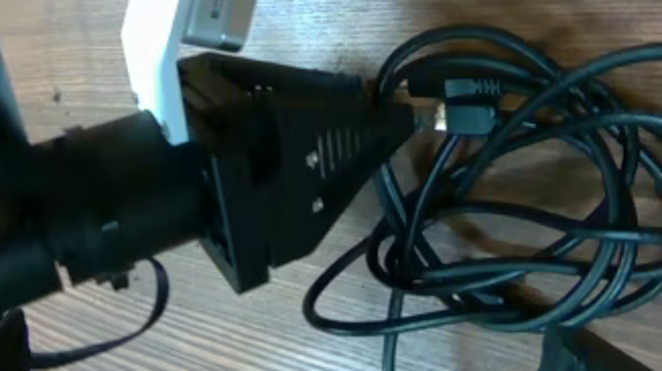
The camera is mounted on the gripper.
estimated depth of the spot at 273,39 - 13.6 inches
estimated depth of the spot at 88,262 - 8.9 inches
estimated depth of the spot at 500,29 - 11.1 inches
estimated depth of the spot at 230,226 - 8.9 inches
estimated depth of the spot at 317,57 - 13.1 inches
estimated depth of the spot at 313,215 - 10.1 inches
